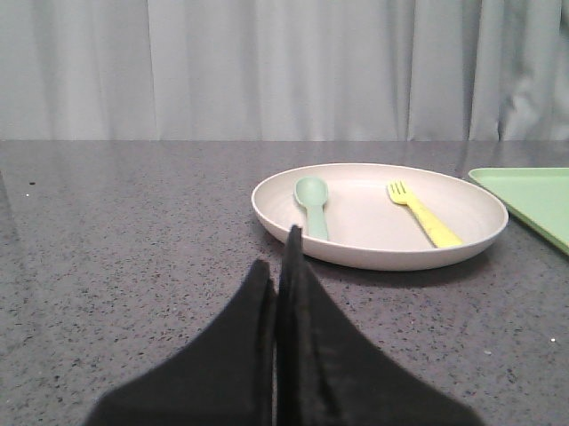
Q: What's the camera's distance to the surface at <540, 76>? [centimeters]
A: About 74.3 cm.
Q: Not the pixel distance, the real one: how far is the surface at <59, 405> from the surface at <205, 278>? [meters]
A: Somewhere around 0.129 m.
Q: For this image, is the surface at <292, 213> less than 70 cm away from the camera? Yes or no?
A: Yes
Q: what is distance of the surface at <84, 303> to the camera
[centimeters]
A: That's 29.6 cm.
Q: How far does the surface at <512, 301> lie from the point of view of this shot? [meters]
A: 0.299 m from the camera.
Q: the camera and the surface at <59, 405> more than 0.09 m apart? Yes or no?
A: Yes
